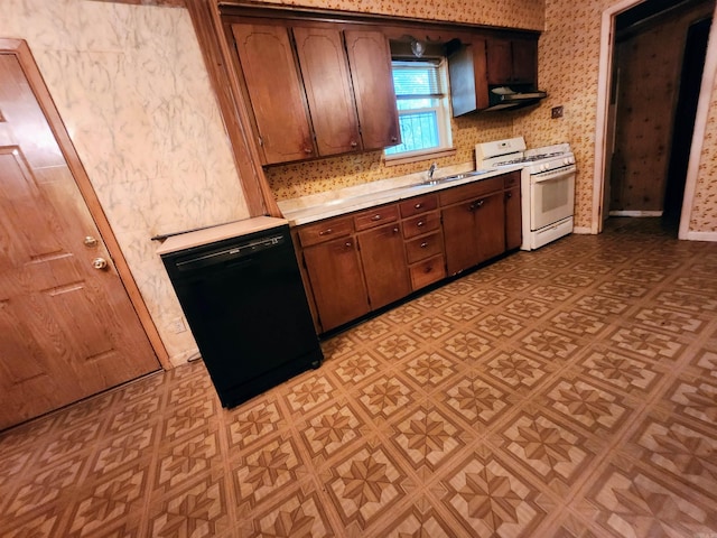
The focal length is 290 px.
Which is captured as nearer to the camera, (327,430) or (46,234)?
(327,430)

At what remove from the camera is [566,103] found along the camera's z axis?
126 inches

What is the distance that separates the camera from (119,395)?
6.68 ft

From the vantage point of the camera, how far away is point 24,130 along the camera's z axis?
1.66 m

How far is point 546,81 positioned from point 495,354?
334 cm

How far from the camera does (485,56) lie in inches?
115

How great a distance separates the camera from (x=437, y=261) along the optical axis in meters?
2.63

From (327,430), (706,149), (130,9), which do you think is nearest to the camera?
(327,430)

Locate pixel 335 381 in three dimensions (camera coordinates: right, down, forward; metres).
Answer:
(-0.14, 0.68, 1.77)

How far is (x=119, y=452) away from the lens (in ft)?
5.06

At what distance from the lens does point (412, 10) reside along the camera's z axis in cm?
241

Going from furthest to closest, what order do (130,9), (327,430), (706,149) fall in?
(706,149), (130,9), (327,430)

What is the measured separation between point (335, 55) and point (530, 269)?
8.02 ft

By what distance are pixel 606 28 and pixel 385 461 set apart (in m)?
4.10

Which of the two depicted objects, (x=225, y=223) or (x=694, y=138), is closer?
(x=225, y=223)

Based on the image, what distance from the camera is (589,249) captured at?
294 cm

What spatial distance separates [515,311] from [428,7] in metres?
2.60

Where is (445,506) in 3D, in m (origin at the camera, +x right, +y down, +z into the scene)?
(0.30, 0.83, 1.03)

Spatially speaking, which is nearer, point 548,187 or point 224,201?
point 224,201

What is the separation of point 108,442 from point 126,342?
0.68 m

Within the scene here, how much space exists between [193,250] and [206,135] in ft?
3.45

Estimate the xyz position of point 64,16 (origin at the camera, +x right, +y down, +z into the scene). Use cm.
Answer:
(-164, -141, 164)

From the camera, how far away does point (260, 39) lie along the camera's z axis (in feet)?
6.27
